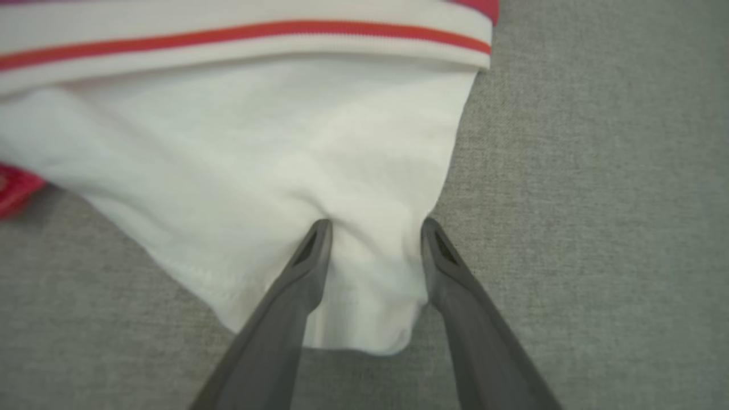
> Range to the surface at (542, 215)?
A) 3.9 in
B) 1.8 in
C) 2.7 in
A
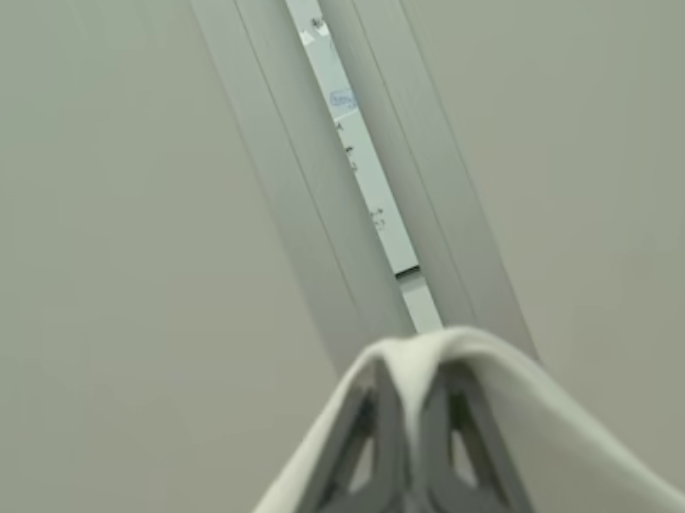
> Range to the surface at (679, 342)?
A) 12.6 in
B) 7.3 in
A
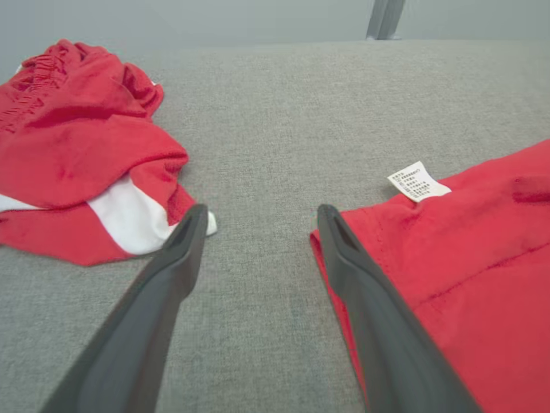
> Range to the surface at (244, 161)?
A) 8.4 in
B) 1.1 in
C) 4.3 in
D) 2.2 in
A
